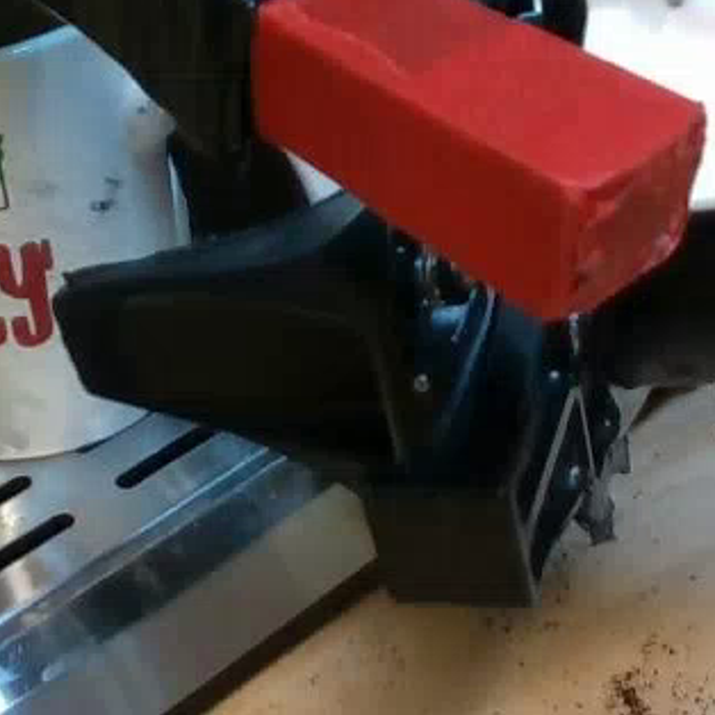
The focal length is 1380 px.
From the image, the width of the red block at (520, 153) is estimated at 0.024 m.
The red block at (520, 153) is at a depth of 0.128 m.
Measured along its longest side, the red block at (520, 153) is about 0.049 m.
